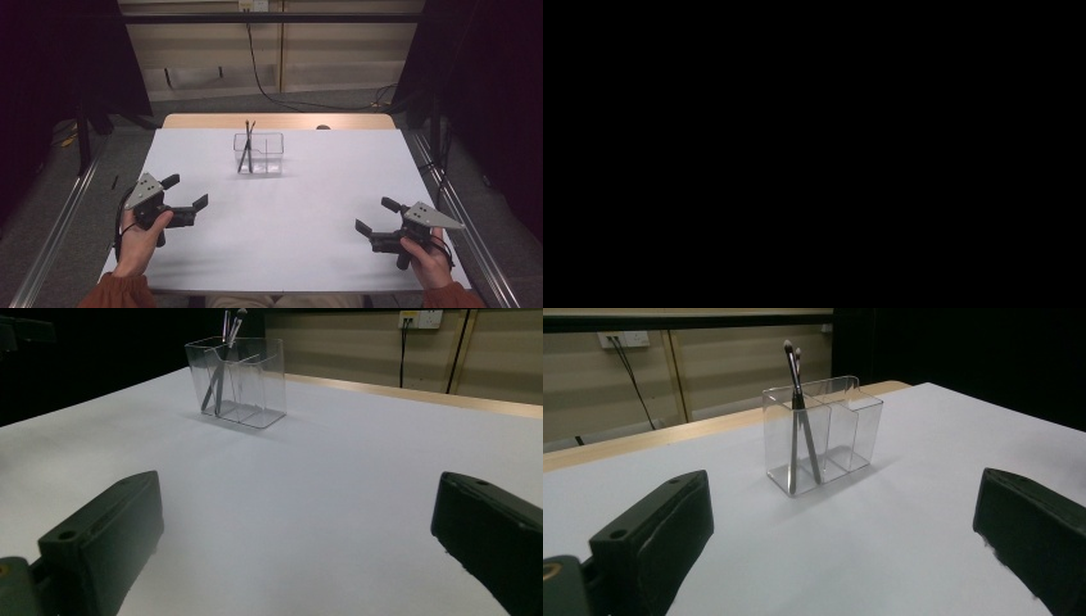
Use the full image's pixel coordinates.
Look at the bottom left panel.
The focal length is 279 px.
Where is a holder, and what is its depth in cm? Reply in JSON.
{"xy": [240, 379], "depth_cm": 34.0}
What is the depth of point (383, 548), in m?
0.194
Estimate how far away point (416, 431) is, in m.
0.323
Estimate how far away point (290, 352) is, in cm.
166.9
